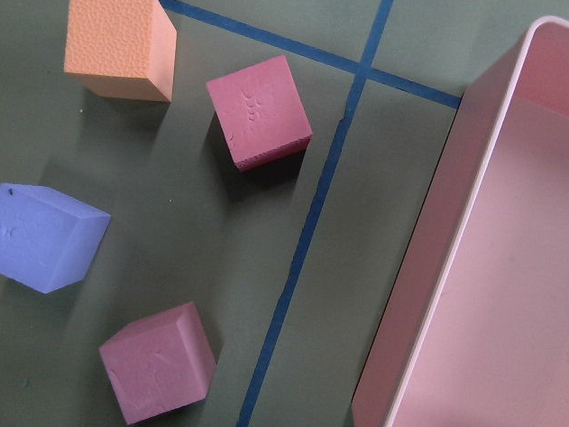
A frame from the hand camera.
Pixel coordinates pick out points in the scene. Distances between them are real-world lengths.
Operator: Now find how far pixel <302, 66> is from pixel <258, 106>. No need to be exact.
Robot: Estimated: 0.08 meters.
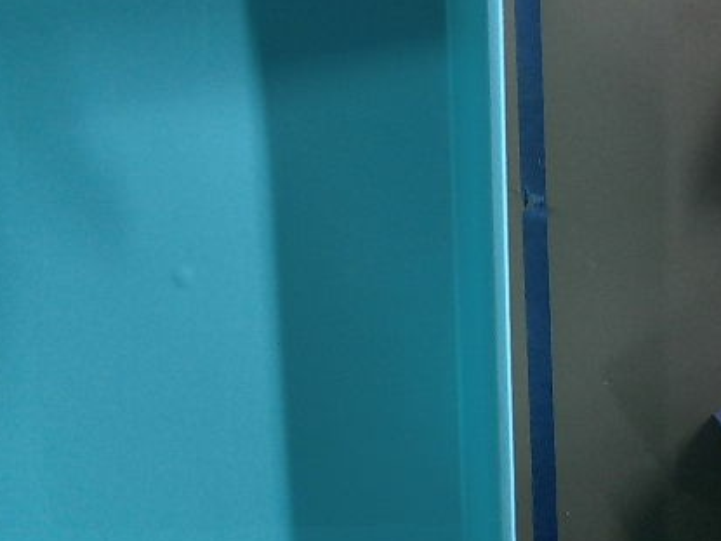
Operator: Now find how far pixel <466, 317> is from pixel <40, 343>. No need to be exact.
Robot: Estimated: 0.18 meters.
